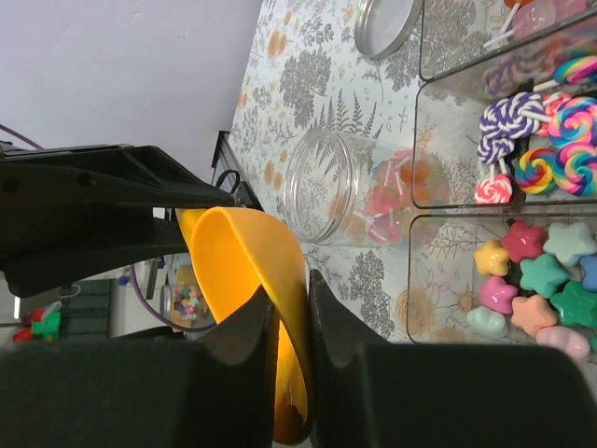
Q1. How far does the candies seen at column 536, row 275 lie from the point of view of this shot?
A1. 20.0 centimetres

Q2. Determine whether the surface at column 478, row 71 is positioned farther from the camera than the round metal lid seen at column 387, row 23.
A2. no

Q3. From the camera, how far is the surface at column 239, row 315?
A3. 9.4 centimetres

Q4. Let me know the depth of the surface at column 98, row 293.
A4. 284.7 centimetres

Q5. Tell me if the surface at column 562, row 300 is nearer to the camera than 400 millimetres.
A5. yes

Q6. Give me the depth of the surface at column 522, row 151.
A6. 22.9 centimetres

